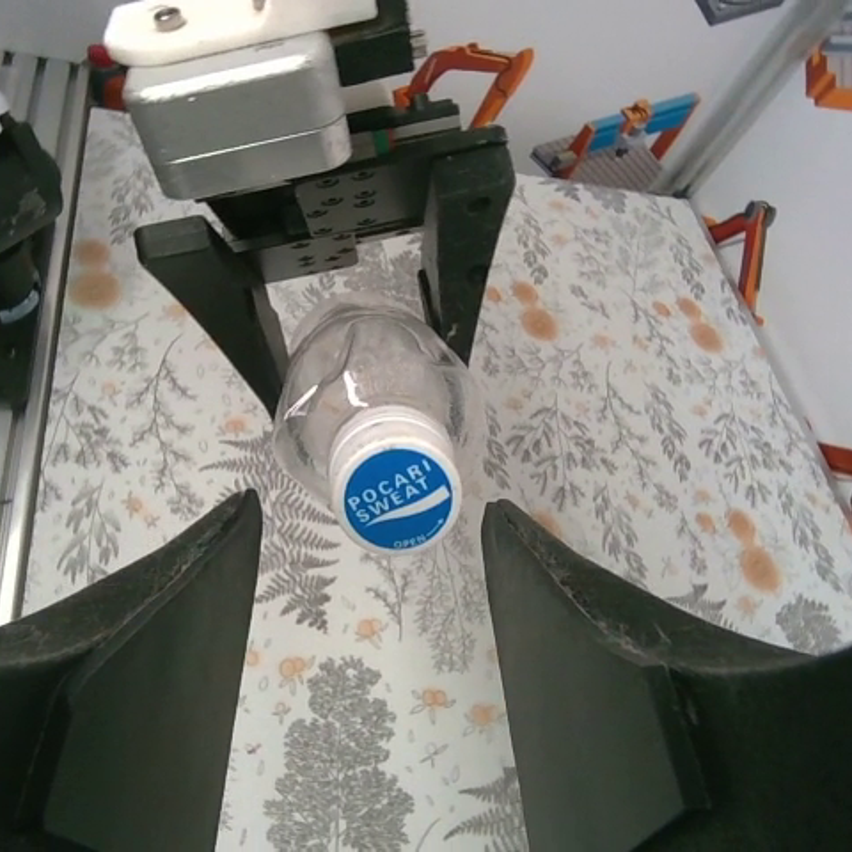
### Is the arm lined up on the blue label at pixel <400, 492>, give or take 2 cm? Return a boolean.
true

### How far does the blue label at pixel <400, 492> lie from the point of view of this shot? [centimeters]
15.3 cm

